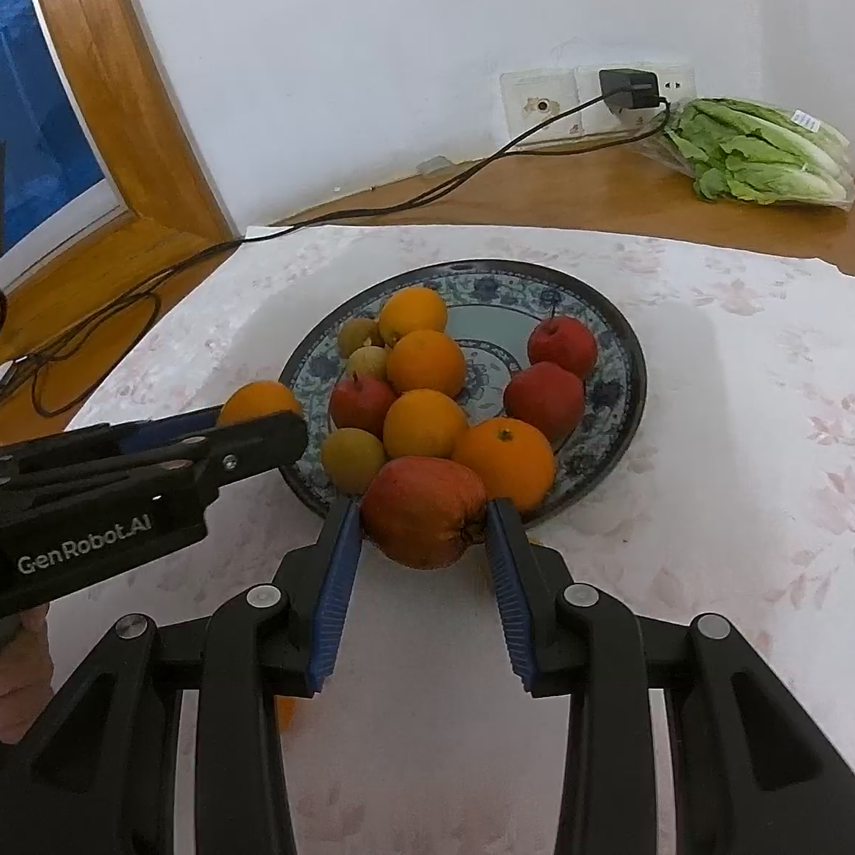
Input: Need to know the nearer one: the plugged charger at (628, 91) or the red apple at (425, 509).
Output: the red apple
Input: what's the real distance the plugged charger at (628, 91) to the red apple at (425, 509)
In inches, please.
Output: 18.1 inches
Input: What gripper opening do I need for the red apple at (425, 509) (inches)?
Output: 1.1 inches
